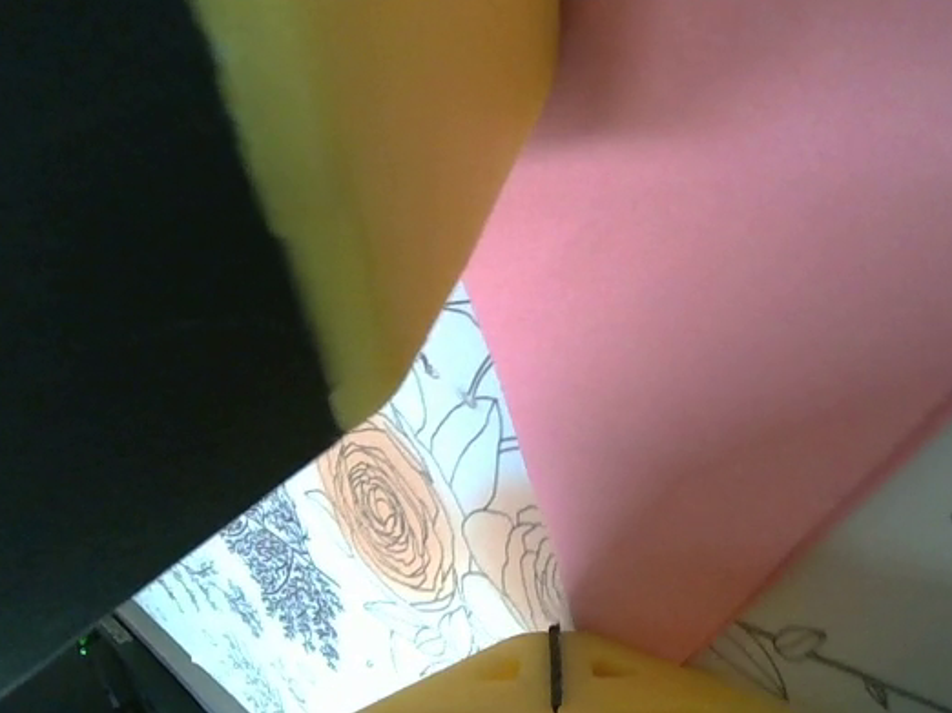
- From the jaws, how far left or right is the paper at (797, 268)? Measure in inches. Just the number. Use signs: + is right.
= 0.7
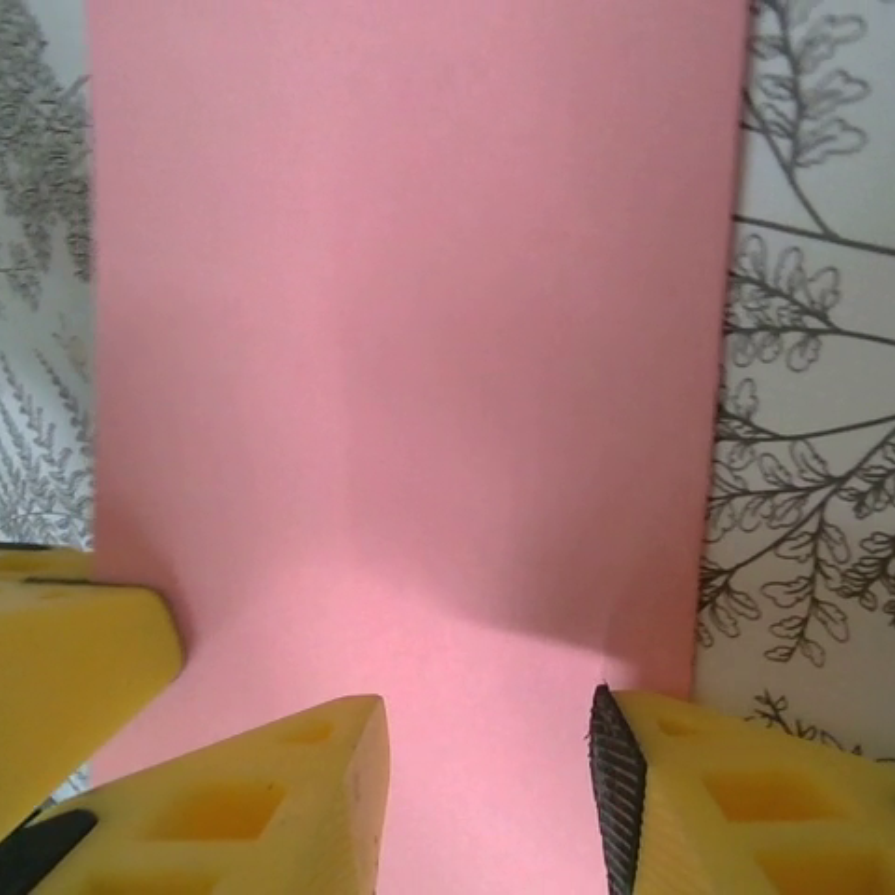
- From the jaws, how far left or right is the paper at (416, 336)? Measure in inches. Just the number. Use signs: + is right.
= -0.4
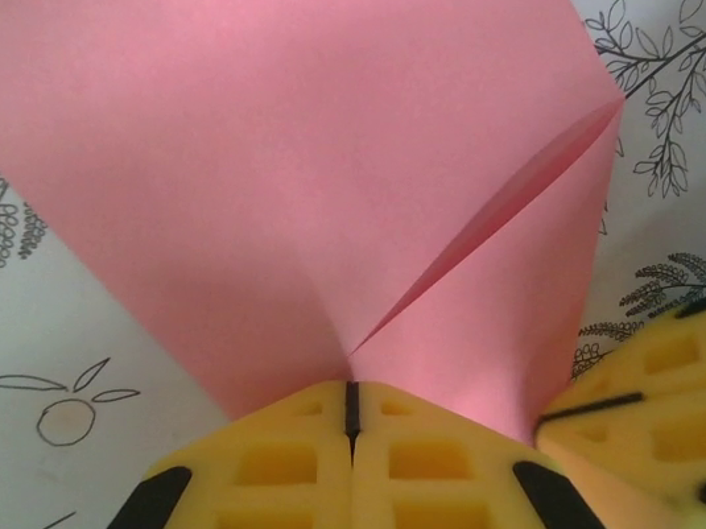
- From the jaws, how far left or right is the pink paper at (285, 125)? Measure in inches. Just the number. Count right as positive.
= -0.4
